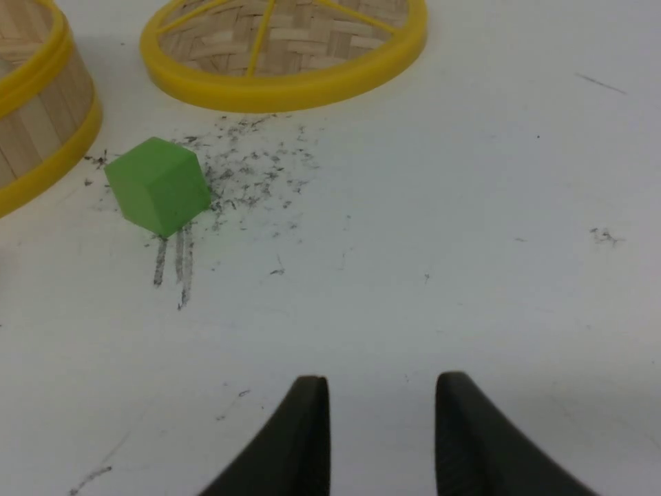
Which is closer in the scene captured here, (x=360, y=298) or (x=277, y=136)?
(x=360, y=298)

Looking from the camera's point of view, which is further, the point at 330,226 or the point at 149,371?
the point at 330,226

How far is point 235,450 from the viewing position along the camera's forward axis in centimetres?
23.5

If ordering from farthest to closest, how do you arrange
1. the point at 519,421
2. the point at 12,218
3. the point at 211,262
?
the point at 12,218 > the point at 211,262 > the point at 519,421

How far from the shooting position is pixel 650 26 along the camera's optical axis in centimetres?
45.8

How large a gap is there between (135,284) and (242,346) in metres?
0.072

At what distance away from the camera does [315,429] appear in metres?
0.095

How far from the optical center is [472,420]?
94 millimetres

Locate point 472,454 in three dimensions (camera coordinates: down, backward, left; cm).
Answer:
(2.8, -8.5, -2.0)

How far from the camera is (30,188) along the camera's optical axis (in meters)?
0.371

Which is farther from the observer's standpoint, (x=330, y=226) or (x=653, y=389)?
(x=330, y=226)

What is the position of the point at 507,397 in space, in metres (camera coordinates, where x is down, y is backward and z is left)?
(0.058, -0.238, -0.068)

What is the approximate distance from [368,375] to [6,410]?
0.148 m

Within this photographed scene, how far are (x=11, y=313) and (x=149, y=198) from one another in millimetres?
84

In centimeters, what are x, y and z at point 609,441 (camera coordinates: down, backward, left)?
(6.9, -22.0, -10.0)

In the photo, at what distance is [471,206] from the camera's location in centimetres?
32.6

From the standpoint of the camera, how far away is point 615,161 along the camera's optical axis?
0.342 meters

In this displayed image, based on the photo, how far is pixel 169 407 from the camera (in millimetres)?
253

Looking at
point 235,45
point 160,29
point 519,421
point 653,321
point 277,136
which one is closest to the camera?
point 519,421

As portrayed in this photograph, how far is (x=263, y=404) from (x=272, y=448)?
0.542 feet

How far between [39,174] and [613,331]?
1.047 feet

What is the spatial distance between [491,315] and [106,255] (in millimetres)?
197

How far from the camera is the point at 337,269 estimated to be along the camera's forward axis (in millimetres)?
302
